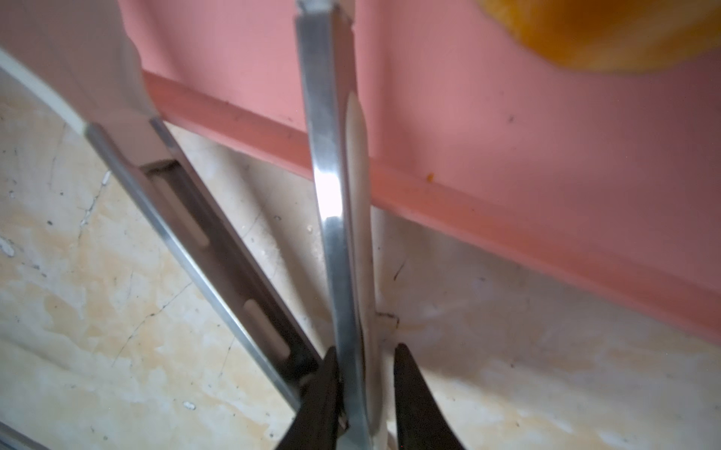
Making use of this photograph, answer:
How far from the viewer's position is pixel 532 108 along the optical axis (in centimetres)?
6.9

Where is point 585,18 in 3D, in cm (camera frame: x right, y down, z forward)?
(5.2, -4.5, 6.0)

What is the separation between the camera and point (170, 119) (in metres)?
0.079

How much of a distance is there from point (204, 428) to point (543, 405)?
16.8 cm

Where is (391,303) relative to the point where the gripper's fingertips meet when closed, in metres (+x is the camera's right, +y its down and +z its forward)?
(0.011, -0.021, 0.001)

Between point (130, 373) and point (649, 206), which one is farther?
point (130, 373)

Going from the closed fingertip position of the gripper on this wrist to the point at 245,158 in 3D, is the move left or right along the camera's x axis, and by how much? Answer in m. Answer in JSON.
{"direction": "left", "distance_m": 0.043}

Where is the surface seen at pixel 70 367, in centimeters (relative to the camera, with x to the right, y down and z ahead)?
(-17.6, 8.2, 15.0)

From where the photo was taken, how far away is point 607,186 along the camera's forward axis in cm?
7.0

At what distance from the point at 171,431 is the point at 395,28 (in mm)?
218

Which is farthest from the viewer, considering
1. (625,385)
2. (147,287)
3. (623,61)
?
(147,287)

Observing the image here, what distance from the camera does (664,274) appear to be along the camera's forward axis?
72 mm

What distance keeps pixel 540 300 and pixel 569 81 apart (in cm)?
6.2

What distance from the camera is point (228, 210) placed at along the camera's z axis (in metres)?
0.100

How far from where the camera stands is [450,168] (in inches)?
3.03

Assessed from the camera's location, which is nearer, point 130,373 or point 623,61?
point 623,61

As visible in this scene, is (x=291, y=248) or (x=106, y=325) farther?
(x=106, y=325)

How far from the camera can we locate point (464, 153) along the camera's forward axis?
0.075 m

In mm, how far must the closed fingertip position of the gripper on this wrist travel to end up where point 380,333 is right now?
12

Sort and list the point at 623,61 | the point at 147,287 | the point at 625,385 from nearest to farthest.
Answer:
the point at 623,61, the point at 625,385, the point at 147,287

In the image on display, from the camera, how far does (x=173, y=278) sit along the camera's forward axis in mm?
115

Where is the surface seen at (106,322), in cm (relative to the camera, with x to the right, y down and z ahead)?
(-13.6, 5.1, 13.3)

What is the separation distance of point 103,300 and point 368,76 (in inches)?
6.50

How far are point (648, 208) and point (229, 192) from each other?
5.25 inches

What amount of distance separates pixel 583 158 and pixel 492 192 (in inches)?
0.94

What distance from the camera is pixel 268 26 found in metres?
0.076

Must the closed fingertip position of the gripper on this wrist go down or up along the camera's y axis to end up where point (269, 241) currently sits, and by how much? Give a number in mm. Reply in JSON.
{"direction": "up", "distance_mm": 42}
